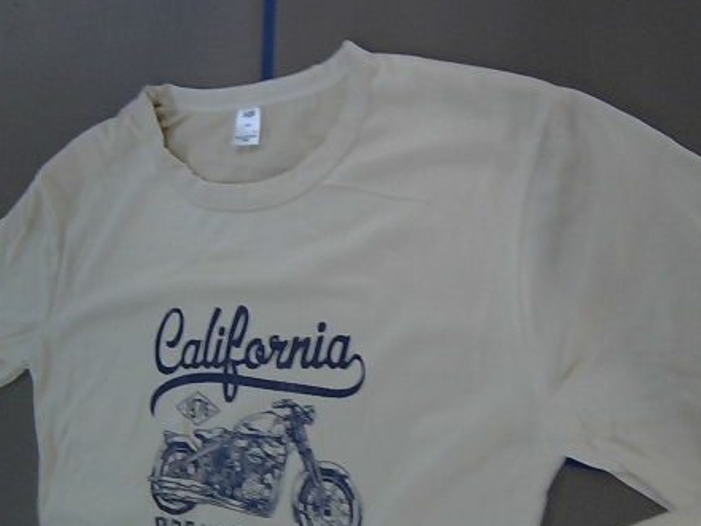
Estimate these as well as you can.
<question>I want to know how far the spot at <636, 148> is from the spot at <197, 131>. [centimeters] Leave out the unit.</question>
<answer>29.4</answer>
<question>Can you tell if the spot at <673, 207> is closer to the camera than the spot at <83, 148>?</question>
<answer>Yep.</answer>
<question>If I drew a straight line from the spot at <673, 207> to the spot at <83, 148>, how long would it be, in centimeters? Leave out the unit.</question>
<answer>42.9</answer>
